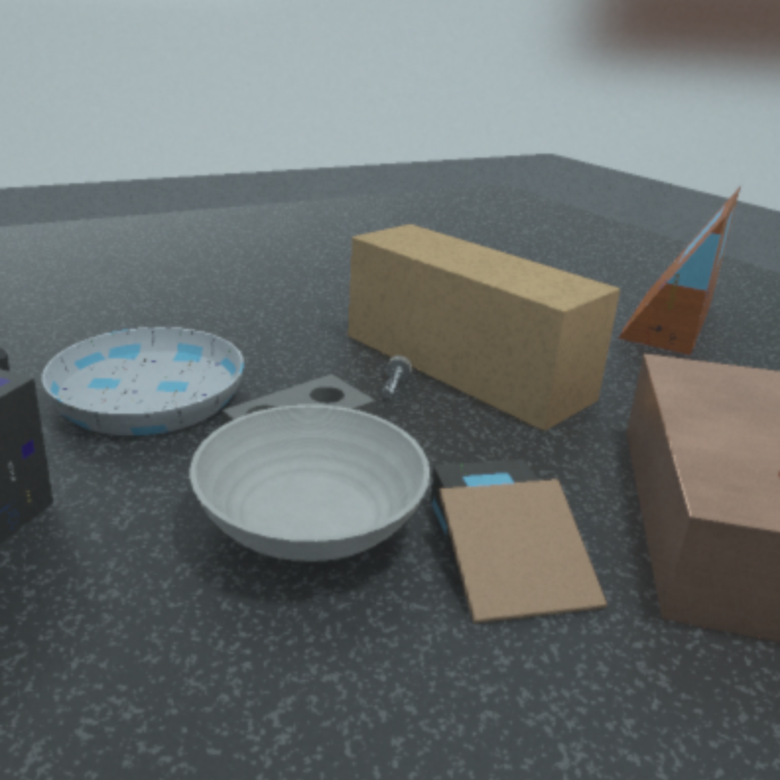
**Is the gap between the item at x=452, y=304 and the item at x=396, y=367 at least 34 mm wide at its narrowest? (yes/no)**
No.

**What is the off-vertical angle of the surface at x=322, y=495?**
~90 deg.

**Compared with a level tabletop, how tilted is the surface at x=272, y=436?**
~57 deg.

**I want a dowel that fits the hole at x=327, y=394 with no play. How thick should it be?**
~25 mm.

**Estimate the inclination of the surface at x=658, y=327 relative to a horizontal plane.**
~90 deg.

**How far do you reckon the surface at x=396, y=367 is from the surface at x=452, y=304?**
~65 mm.

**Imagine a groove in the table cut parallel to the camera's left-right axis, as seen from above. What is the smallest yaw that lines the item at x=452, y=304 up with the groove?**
~45 deg.

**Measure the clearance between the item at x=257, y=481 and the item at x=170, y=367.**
~57 mm.

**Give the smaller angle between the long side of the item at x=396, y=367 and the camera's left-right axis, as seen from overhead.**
~77 deg.

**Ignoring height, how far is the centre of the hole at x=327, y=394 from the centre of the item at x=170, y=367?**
~132 mm.

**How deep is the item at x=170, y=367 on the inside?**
~18 mm.

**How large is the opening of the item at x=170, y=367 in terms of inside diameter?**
~136 mm.

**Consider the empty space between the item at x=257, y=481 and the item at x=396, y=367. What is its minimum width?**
~81 mm.

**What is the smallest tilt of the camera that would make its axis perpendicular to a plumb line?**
~28 deg.

